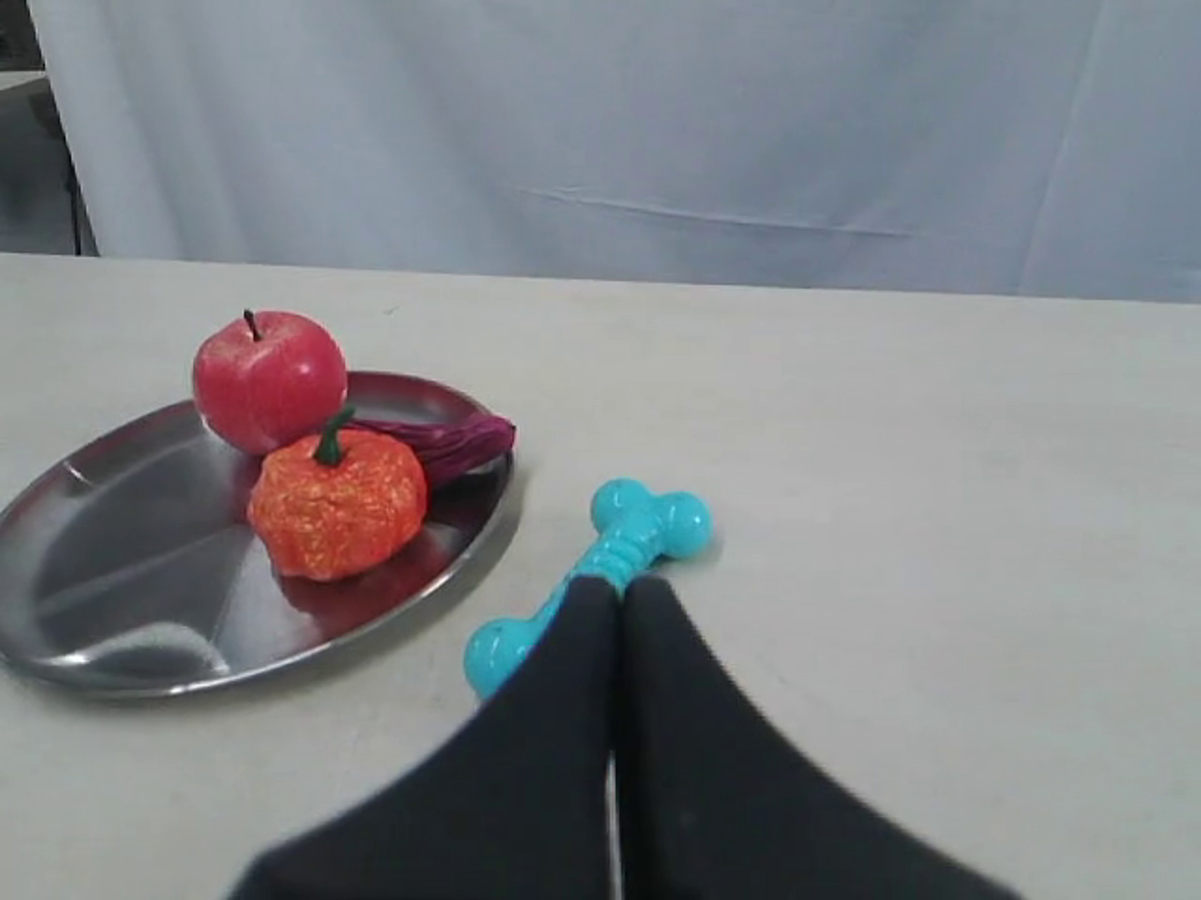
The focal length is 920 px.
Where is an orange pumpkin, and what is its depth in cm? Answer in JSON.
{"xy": [340, 503], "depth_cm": 40.8}
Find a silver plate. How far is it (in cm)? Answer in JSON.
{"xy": [132, 565], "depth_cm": 45.1}
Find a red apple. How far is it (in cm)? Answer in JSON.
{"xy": [269, 381], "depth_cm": 49.0}
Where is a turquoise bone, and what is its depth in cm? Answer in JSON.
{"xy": [629, 535], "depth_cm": 40.7}
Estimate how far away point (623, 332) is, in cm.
63.3
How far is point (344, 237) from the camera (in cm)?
102.0
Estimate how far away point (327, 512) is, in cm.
40.7
